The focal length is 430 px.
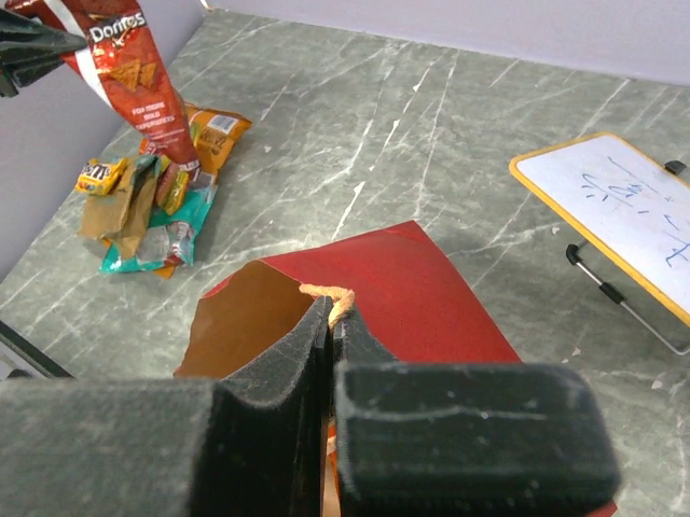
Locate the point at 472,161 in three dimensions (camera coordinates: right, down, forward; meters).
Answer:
(0.163, -0.129, 0.577)

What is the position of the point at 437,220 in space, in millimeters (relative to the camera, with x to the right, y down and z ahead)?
(110, -46, 554)

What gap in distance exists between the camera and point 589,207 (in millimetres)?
390

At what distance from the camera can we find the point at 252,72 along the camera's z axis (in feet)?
2.488

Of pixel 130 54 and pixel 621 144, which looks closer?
pixel 130 54

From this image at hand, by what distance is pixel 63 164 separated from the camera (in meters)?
0.749

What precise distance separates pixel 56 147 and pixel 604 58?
878 millimetres

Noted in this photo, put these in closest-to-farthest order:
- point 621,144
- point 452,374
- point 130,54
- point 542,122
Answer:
point 452,374, point 130,54, point 621,144, point 542,122

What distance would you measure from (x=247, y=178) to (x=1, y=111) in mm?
392

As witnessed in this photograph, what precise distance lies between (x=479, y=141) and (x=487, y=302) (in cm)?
23.2

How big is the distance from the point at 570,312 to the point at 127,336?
581 mm

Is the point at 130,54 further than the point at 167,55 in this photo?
No

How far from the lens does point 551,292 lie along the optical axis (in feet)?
1.588

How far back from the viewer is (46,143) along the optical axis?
71.6cm

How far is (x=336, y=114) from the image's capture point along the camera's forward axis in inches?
26.33

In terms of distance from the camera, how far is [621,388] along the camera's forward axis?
1.410 feet

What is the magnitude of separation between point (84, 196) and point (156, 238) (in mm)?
242

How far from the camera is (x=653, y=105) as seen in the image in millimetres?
546

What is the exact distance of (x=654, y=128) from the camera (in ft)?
1.747

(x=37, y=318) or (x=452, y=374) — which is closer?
(x=452, y=374)

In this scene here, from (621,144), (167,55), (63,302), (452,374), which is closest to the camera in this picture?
(452,374)

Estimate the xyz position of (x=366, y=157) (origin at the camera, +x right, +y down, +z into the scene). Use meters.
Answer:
(0.019, -0.143, 0.622)

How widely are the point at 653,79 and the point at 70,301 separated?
0.899 metres
